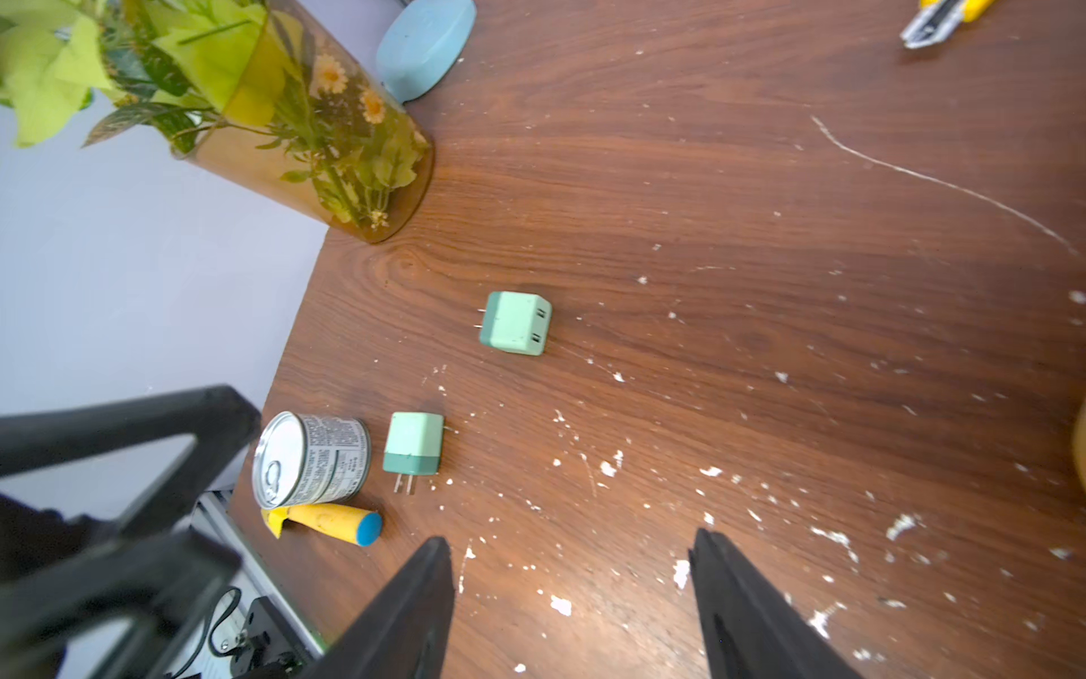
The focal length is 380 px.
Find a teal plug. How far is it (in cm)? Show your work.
Location: (518, 312)
Opposite edges: (484, 315), (547, 329)
Size in the image = √((547 − 484)² + (329 − 315)²) = 65 px
Real size ≈ 5.4 cm
Depth = focal length × real size ÷ size in the image = 380 × 5.4 ÷ 65 = 31.6 cm
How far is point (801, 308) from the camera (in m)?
0.226
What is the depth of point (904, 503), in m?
0.183
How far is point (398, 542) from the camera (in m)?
0.334
